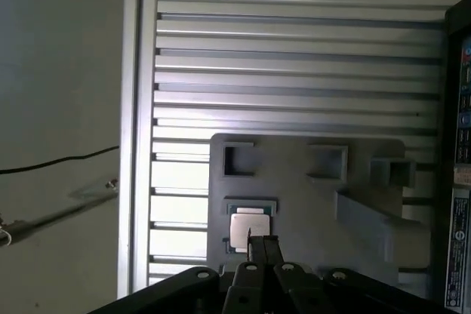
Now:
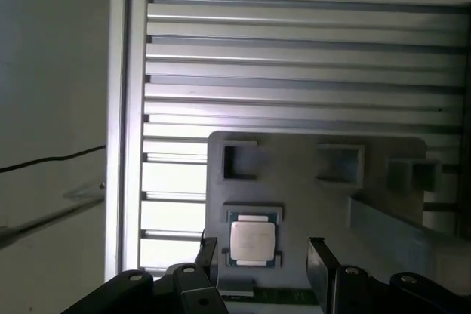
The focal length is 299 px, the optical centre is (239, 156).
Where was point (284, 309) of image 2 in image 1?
hidden
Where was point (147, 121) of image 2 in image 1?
[156, 124]
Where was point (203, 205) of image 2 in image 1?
[206, 199]
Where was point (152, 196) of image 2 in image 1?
[160, 191]
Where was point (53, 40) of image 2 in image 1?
[59, 44]
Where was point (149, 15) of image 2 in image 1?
[158, 30]
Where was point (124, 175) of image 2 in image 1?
[136, 172]
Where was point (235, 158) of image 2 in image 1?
[234, 157]
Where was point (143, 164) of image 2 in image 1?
[152, 162]
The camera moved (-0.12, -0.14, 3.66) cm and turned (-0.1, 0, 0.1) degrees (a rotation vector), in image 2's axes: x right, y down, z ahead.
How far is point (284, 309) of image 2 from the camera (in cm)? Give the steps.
Same point in image 1: hidden, so can't triangulate
Depth by eye ≈ 30.3 cm
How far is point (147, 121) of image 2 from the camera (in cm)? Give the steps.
Same point in image 1: (156, 124)
Lens distortion: small
Without the rotation = (156, 124) rotated by (0.1, 0, -0.1) degrees = (156, 124)
Parallax in x = 156 - 147 = 9 px, too small to triangulate
Depth by eye ≈ 30.3 cm
